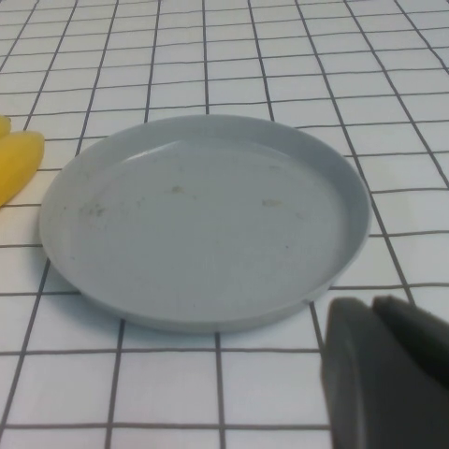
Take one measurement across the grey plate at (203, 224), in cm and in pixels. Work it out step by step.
Physical size ≈ 18.8 cm
Edges: (39, 224), (369, 224)
Apparent size = 369 − 39 = 330 px
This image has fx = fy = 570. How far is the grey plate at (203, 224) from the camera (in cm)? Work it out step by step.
Distance from the camera = focal length × physical size ÷ apparent size = 570 × 18.8 ÷ 330 = 32.5 cm
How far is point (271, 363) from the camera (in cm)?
27.2
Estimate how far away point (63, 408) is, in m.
0.265
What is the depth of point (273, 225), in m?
0.342
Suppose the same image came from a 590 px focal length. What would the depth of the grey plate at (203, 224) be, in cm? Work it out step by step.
Distance from the camera = focal length × physical size ÷ apparent size = 590 × 18.8 ÷ 330 = 33.6 cm
